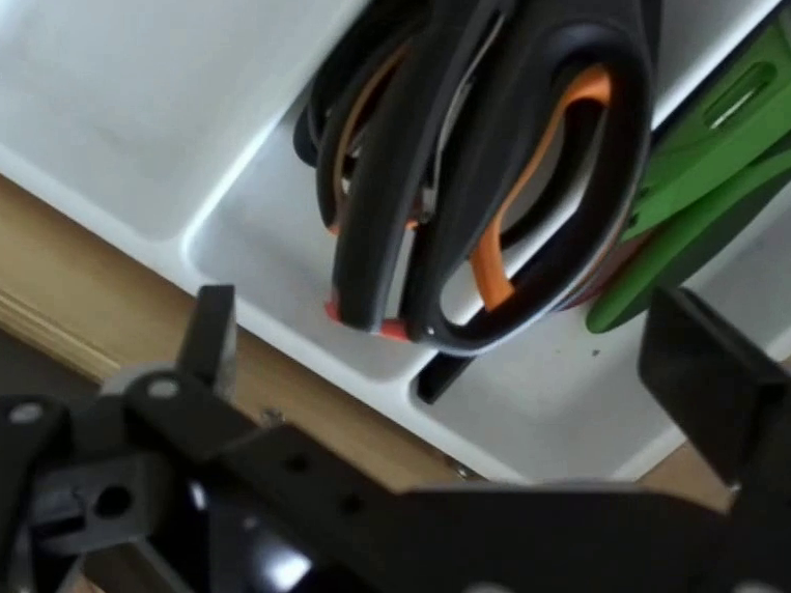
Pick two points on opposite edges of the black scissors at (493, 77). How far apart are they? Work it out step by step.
Actual size ≈ 7.5 cm
Edge pixels: (375, 50), (650, 115)
Size in pixels = √((650 − 375)² + (115 − 50)²) = 283 px
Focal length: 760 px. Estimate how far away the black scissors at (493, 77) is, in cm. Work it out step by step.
Distance from the camera = focal length × actual size ÷ size in pixels = 760 × 7.5 ÷ 283 = 20.1 cm
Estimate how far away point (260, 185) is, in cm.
27.8
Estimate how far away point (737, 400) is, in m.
0.127
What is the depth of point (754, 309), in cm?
26.8
